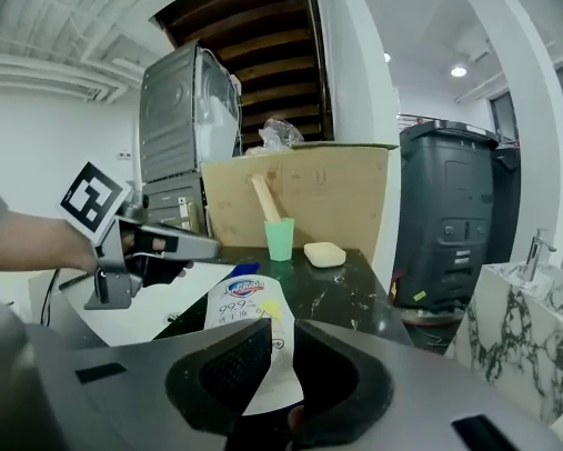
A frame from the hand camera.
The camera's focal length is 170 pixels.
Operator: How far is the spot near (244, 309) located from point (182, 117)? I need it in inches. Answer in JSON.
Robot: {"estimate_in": 40.7}
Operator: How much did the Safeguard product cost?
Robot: The photo doesn't show a price, so I can't tell what it cost.
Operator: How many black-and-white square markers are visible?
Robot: There is one black-and-white square marker visible.
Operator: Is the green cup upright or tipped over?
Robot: The green cup is upright.
